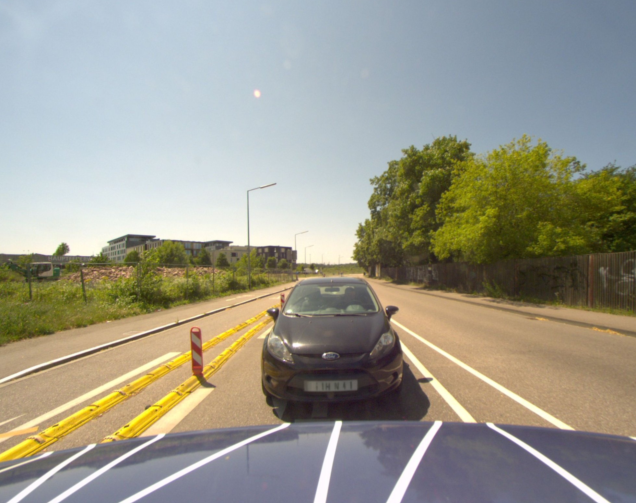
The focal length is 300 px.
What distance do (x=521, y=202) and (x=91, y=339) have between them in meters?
16.5

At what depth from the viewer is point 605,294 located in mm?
9518

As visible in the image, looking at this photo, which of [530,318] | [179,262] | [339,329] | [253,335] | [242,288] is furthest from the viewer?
[179,262]

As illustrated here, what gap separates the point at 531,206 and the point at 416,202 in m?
10.6

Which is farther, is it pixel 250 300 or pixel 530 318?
pixel 250 300

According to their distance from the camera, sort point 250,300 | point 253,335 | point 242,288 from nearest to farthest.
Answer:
point 253,335 → point 250,300 → point 242,288

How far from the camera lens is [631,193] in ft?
138

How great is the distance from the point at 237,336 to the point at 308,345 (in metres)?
5.27

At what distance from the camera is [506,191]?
46.2ft

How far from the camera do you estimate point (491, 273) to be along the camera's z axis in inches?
637

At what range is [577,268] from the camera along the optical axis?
10.7 meters

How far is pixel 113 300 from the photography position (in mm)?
12211

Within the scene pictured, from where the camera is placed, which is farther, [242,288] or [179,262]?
[179,262]

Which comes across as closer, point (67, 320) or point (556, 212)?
point (67, 320)

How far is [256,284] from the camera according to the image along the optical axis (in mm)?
27951

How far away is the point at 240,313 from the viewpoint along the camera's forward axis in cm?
1283

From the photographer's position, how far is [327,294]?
458 centimetres

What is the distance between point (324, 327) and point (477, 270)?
17133mm

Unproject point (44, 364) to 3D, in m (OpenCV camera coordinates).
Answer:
(-5.12, 2.15, 5.81)

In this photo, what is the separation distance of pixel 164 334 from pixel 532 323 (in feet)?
38.1

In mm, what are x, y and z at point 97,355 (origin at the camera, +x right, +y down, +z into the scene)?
(-4540, 2169, 6316)

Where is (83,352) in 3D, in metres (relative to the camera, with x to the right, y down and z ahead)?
(-5.00, 2.19, 6.59)

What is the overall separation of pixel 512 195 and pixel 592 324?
311 inches
